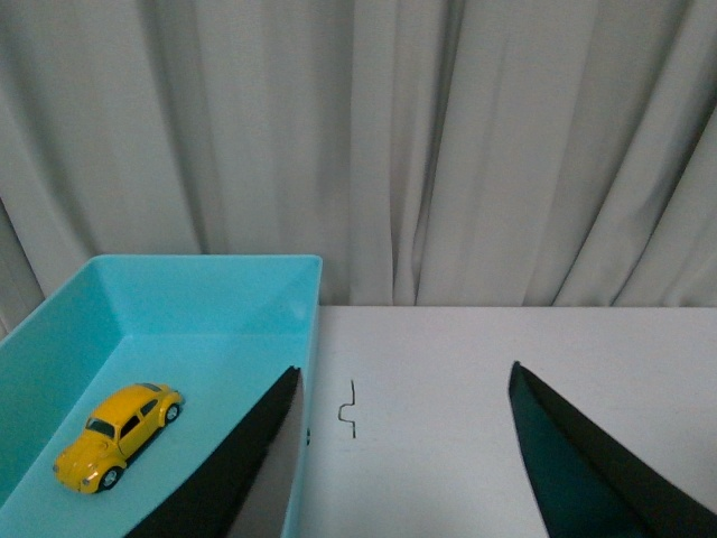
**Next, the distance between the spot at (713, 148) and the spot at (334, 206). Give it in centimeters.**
Roughly 38.0 centimeters in a straight line.

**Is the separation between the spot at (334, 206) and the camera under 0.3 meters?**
no

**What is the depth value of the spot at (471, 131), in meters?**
0.429 meters or so.

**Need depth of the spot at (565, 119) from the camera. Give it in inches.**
Estimated at 16.6 inches.

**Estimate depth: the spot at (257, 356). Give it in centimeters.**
That's 47.8 centimeters.

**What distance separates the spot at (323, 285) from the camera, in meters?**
I'd estimate 0.557 meters.

